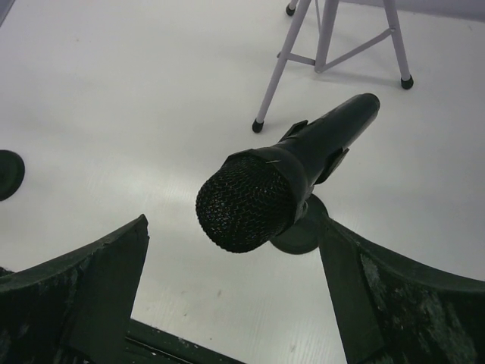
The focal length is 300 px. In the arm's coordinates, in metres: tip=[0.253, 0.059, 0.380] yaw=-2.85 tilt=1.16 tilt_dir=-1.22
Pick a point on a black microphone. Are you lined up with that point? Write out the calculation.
Black microphone: pixel (253, 199)
Going straight down, the gripper lands at: (232, 222)
Offset right in the image ≈ 0.015 m
Offset up in the image ≈ 0.004 m
Image right, in the arm's axes = (cos(yaw), sin(yaw)) = (cos(-2.85), sin(-2.85)) = (-0.958, -0.287)
Image up, in the arm's axes = (-sin(yaw), cos(yaw)) = (0.287, -0.958)
Move = offset right × image right + offset up × image up = 0.015 × (-0.958, -0.287) + 0.004 × (0.287, -0.958) = (-0.013, -0.008) m
New position = tip + move = (0.253, 0.059) + (-0.013, -0.008) = (0.240, 0.051) m
Distance to move = √((-0.013)² + (-0.008)²) = 0.015 m
Lined up (within 0.02 m)? 0.015 < 0.02, so yes
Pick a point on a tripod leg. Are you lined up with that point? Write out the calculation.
Tripod leg: pixel (265, 106)
Going straight down, the gripper lands at: (232, 222)
Offset right in the image ≈ 0.004 m
Offset up in the image ≈ 0.243 m
Image right, in the arm's axes = (cos(yaw), sin(yaw)) = (cos(-2.85), sin(-2.85)) = (-0.958, -0.287)
Image up, in the arm's axes = (-sin(yaw), cos(yaw)) = (0.287, -0.958)
Move = offset right × image right + offset up × image up = 0.004 × (-0.958, -0.287) + 0.243 × (0.287, -0.958) = (0.066, -0.234) m
New position = tip + move = (0.253, 0.059) + (0.066, -0.234) = (0.319, -0.175) m
Distance to move = √(0.066² + (-0.234)²) = 0.243 m
Lined up (within 0.02 m)? 0.243 ≥ 0.02, so no
